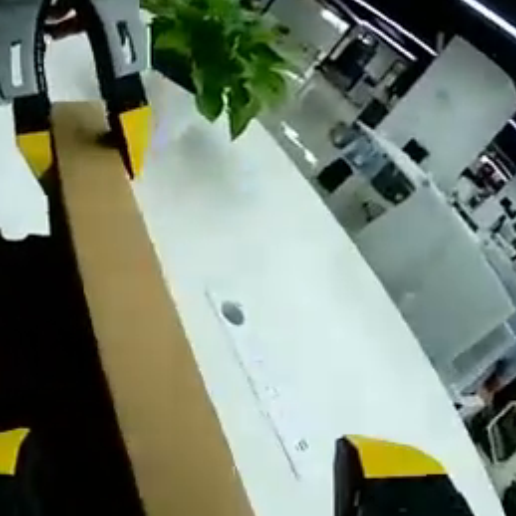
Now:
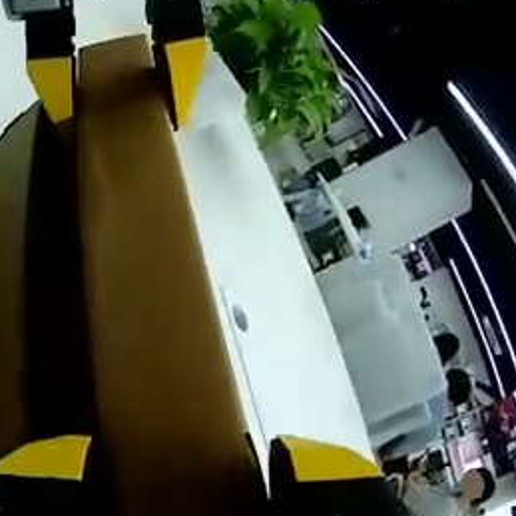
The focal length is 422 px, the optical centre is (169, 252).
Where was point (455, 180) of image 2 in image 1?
[495, 82]
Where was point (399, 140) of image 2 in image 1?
[431, 58]
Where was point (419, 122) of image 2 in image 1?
[441, 35]
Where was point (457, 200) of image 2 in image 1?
[504, 101]
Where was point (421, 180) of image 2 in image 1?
[463, 93]
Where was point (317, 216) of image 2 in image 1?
[378, 160]
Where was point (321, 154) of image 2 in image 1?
[365, 97]
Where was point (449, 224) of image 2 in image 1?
[508, 126]
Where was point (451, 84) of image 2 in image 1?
out of view
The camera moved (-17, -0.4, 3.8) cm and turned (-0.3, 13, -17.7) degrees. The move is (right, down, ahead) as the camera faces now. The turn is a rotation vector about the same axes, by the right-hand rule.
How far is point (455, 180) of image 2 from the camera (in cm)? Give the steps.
Match in image 1: (495, 82)
Lens distortion: too large to triangulate
Depth by eye: about 446.7 cm
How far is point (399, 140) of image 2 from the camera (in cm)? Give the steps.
Match in image 1: (431, 58)
Lens distortion: too large to triangulate
Depth by eye: about 474.1 cm
